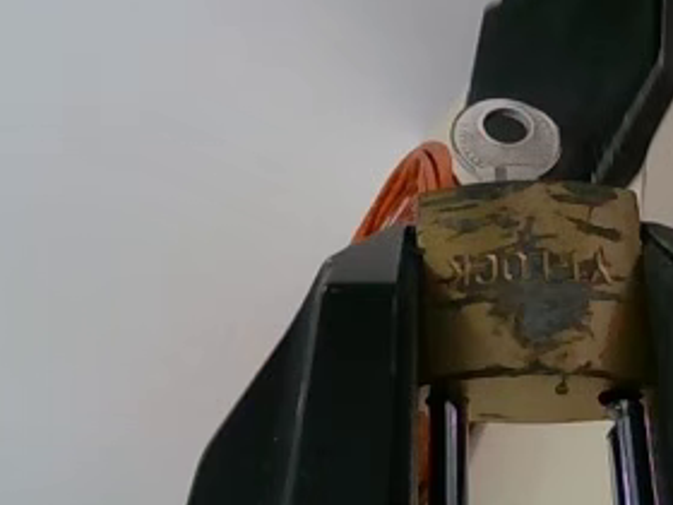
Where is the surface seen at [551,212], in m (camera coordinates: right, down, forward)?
(0.022, -0.004, 0.094)

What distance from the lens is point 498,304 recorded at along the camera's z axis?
91mm

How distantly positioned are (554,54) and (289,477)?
0.286 feet

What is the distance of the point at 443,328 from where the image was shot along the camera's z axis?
0.301 ft

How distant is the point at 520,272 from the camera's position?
0.09 meters

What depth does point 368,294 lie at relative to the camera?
80mm

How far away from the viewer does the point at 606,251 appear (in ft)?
0.30

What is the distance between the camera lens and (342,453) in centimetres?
6.5

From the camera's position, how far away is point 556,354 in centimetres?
8.8

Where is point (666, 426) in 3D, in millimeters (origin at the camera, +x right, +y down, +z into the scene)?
(30, 16, 85)

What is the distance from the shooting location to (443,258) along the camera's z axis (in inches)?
3.74
